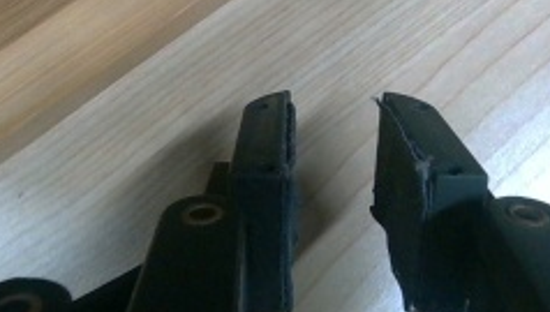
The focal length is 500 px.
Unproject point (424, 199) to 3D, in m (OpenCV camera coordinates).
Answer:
(0.023, 0.007, 0.076)

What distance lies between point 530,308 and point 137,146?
9.9cm

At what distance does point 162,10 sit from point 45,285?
81mm

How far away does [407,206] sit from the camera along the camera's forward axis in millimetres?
83

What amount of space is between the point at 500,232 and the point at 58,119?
0.353 feet

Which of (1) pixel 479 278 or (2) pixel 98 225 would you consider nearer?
(1) pixel 479 278

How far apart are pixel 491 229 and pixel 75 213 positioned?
0.098 m

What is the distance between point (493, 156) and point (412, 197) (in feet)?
0.197

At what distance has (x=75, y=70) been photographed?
123 millimetres

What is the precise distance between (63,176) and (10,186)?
13mm

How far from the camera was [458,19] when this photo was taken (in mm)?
135

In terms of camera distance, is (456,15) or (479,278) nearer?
(479,278)

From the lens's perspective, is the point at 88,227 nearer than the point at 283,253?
No

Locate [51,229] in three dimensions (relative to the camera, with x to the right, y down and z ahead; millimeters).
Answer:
(-55, 18, 126)

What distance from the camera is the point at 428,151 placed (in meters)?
0.080

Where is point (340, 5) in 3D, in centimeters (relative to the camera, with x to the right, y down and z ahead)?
(1.8, -4.2, 13.6)

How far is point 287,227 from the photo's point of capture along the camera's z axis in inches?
3.09

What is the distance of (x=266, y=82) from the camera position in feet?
0.435

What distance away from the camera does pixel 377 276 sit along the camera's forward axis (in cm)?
12.4

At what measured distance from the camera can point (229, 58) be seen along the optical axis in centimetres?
13.4

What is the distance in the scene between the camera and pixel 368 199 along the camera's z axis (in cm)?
12.7
